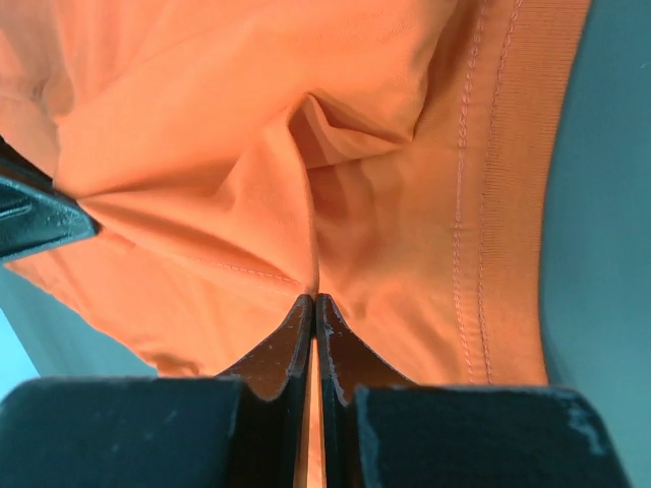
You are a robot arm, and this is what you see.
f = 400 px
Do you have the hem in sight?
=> yes
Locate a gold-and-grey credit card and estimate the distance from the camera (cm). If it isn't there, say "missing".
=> missing
